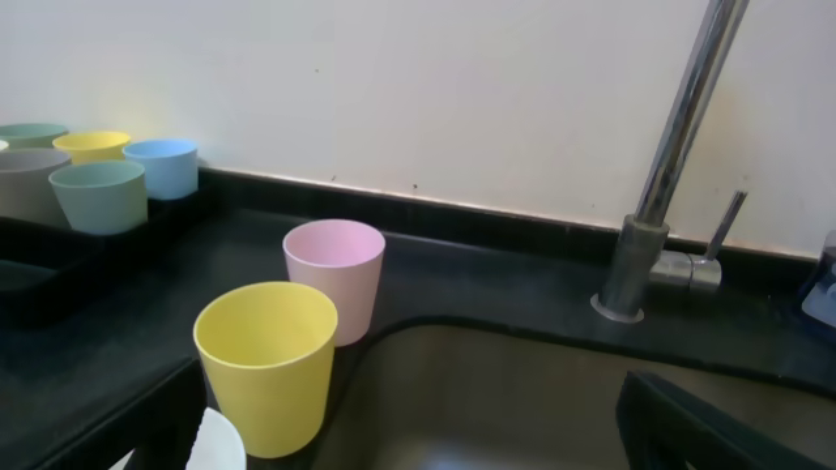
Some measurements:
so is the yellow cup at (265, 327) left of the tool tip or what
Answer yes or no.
yes
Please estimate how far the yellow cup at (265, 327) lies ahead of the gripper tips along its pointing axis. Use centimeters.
13.8 cm
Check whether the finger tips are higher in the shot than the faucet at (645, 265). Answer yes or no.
no
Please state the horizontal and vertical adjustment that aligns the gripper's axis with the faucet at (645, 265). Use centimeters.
right by 19.8 cm, down by 12.5 cm
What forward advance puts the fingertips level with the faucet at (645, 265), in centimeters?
25.1 cm
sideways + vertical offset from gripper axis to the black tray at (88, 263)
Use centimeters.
left by 27.6 cm, down by 11.0 cm
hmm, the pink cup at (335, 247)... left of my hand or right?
left
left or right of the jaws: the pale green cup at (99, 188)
left
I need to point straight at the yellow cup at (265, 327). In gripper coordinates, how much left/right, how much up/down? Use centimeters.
left by 9.9 cm, down by 10.5 cm
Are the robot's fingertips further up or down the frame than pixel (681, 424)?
up
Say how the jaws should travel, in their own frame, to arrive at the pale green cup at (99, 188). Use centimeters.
left by 28.3 cm, down by 6.4 cm, forward by 27.0 cm
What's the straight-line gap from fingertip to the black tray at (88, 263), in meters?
0.371 m
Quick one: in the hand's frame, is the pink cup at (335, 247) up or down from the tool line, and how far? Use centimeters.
down by 10.0 cm
